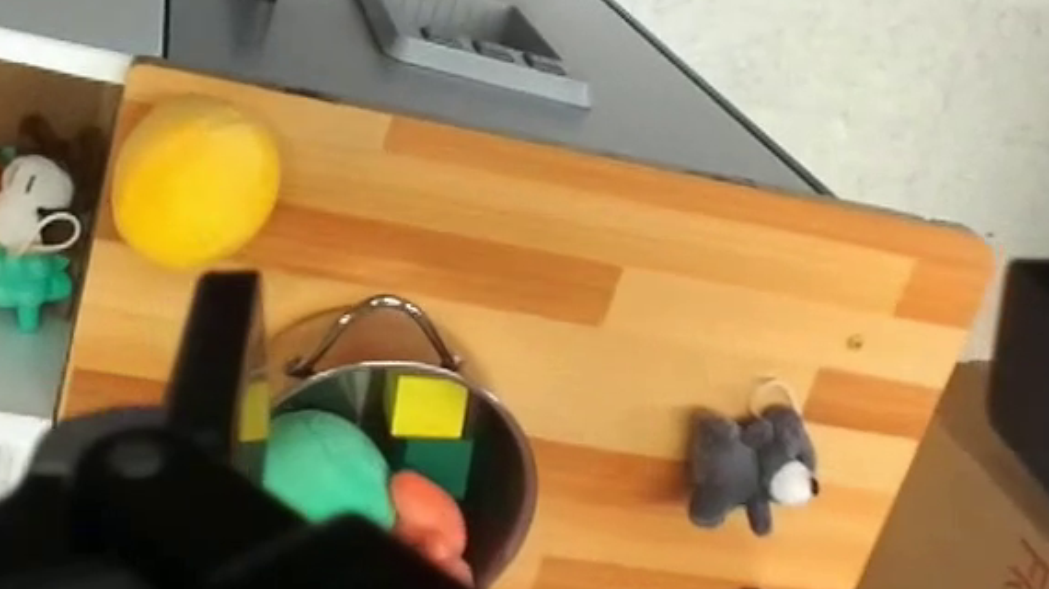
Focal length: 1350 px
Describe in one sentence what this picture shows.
A view from above of a wooden board holding a metal pot with colourful objects inside, a round yellow object and a small grey plush animal, with dark gripper parts at the edges.

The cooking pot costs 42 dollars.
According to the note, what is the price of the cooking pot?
42 dollars

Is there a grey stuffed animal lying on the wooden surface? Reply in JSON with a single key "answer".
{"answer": "yes"}

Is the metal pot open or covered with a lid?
Open, with no lid

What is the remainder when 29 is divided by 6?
5

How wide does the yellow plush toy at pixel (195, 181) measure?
2.4 inches

